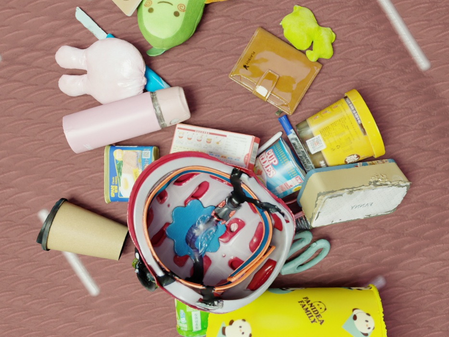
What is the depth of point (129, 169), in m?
0.737
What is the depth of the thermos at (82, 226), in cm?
76.0
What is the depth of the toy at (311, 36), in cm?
75.8
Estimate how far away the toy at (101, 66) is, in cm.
75.2
